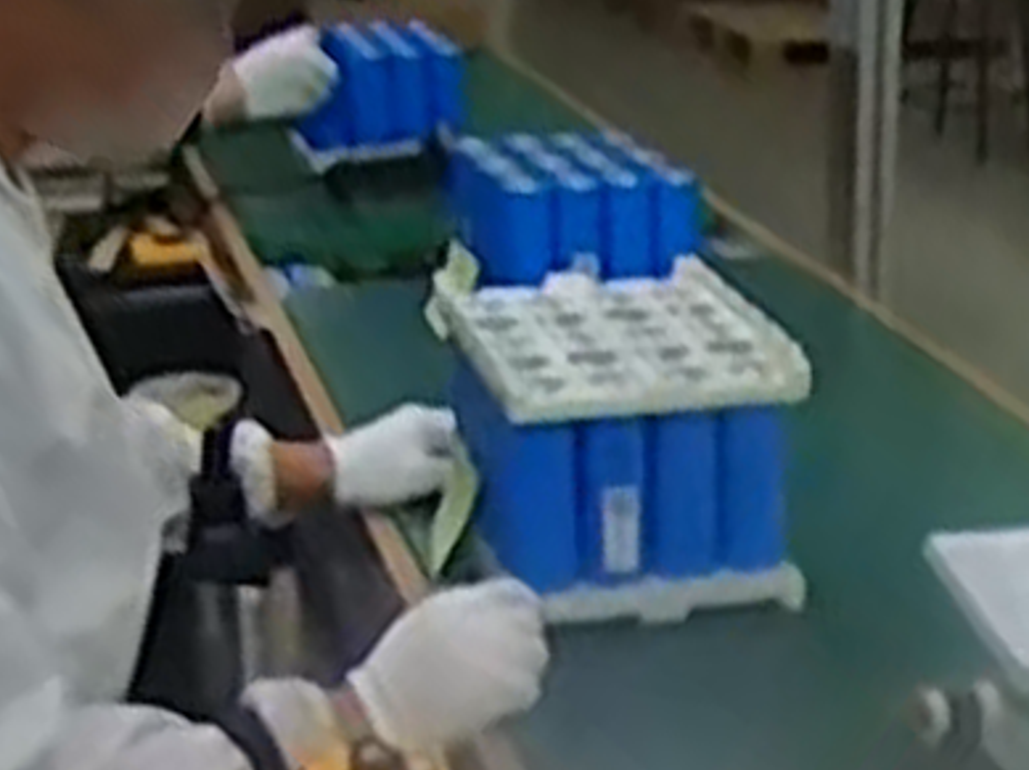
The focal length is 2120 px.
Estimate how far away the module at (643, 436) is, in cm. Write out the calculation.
Edge pixels: (453, 393), (810, 393)
Actual size ~ 22.2 cm
Apparent size = 810 - 453 = 357 px
Distance = focal length * actual size / apparent size = 2120 * 22.2 / 357 = 131.8 cm
